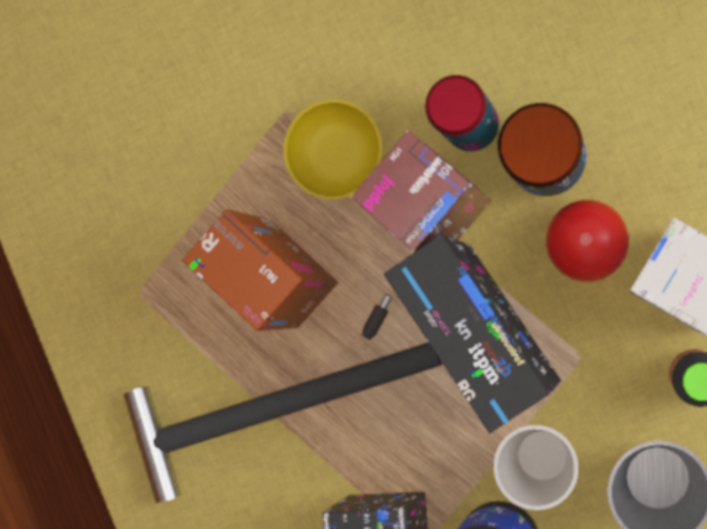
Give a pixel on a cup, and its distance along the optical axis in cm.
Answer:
(536, 468), 131.3 cm

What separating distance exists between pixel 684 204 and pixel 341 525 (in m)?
0.428

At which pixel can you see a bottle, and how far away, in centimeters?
(698, 377), 116.6 centimeters

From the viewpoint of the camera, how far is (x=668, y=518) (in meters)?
1.254

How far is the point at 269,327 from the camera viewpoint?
4.079ft

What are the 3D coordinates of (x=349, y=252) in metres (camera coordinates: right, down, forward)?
(-0.003, -0.011, 1.356)

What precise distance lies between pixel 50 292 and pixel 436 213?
455mm

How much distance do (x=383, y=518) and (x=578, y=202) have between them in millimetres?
329

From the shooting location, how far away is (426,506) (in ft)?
4.370

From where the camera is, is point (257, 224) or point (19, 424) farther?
point (19, 424)

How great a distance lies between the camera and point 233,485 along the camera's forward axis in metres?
1.372

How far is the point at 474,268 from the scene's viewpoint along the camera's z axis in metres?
1.204

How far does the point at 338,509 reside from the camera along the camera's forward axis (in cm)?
124.9

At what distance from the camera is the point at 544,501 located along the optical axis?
1.227 m

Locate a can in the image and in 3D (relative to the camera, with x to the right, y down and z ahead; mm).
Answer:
(462, 113), at (93, -129, 1205)

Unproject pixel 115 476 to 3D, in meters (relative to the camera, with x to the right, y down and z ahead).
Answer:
(-0.234, 0.208, 1.395)

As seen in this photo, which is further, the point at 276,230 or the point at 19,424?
the point at 19,424

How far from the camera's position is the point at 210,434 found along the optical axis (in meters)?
1.353

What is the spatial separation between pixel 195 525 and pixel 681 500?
462mm

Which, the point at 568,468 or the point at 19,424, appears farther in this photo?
the point at 19,424
